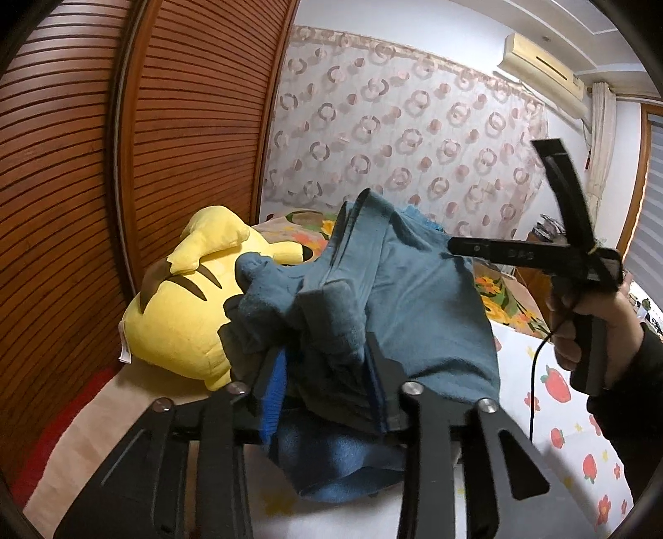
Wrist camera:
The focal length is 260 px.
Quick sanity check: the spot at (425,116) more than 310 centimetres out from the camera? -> nope
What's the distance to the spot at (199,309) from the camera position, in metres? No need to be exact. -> 0.33 metres
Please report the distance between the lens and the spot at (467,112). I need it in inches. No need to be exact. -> 51 inches
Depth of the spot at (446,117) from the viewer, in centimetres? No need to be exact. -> 136 centimetres
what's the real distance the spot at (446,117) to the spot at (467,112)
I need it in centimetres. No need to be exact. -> 17 centimetres
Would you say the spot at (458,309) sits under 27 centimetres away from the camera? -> yep
